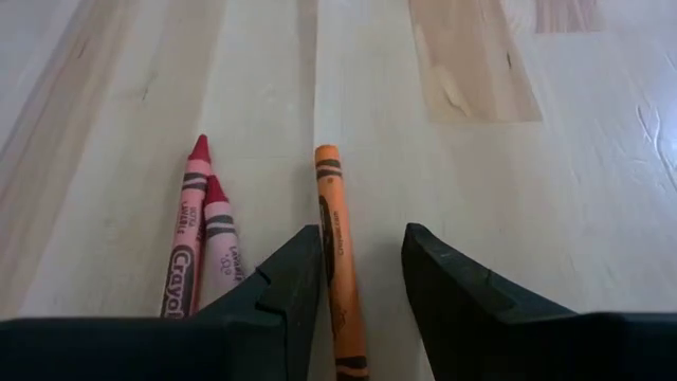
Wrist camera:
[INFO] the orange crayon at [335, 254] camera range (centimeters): 8.9
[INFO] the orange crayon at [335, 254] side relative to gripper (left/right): left
